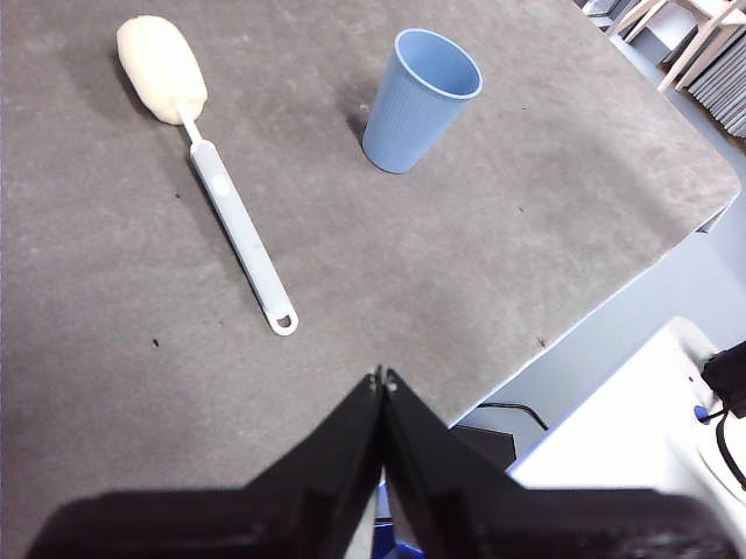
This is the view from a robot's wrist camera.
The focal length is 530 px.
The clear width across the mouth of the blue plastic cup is 79 mm.
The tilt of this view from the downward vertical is 40 deg.
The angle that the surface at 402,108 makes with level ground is 76 deg.
